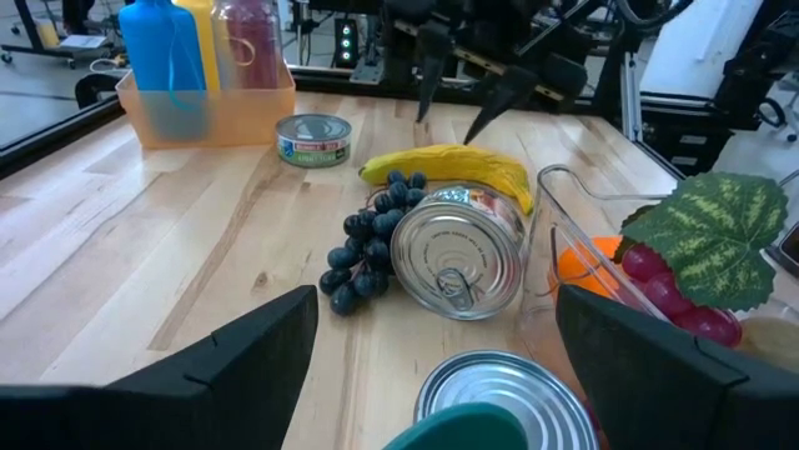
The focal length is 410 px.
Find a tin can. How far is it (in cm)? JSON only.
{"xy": [461, 254], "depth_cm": 24.8}
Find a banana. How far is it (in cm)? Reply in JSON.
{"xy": [451, 163], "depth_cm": 43.7}
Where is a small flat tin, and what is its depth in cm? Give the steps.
Pixel: (312, 138)
Edges: (277, 141), (348, 141)
Size in the image = 348 - 277 = 71 px
Actual size ≈ 7.9 cm
Depth = focal length · actual size / size in the image = 410 · 7.9 / 71 = 45.6 cm
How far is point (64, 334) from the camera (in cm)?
24.1
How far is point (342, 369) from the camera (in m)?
0.236
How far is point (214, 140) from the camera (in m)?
0.474
